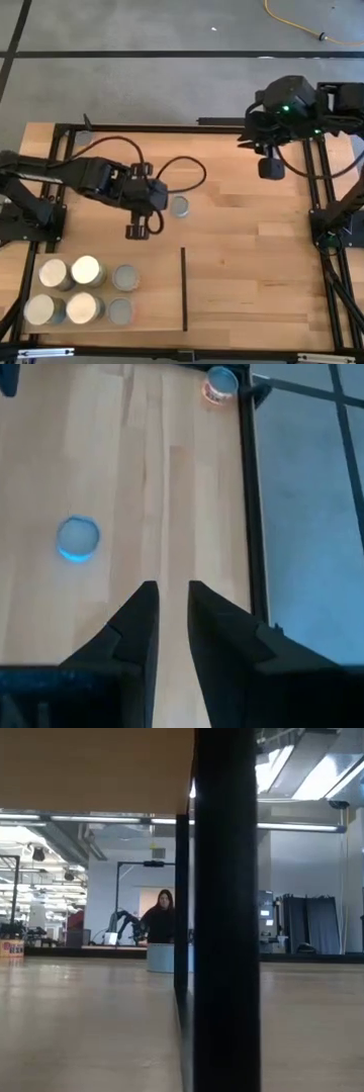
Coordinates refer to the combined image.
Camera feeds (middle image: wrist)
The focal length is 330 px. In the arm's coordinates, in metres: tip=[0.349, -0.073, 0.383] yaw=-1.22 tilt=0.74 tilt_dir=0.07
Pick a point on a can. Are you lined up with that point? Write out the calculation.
Can: pixel (78, 538)
Spot straight below the gripper: (79, 645)
Gap right in the image ≈ -0.013 m
Gap up in the image ≈ 0.152 m
Image right, in the arm's axes = (cos(yaw), sin(yaw)) = (cos(-1.22), sin(-1.22)) = (0.344, -0.939)
Image up, in the arm's axes = (-sin(yaw), cos(yaw)) = (0.939, 0.344)
Move = gap right × image right + gap up × image up = -0.013 × (0.344, -0.939) + 0.152 × (0.939, 0.344) = (0.138, 0.064) m
New position = tip + move = (0.349, -0.073) + (0.138, 0.064) = (0.487, -0.009) m
Length of the move = √(0.138² + 0.064²) = 0.152 m
Lined up (within 0.02 m)? 0.152 ≥ 0.02, so no
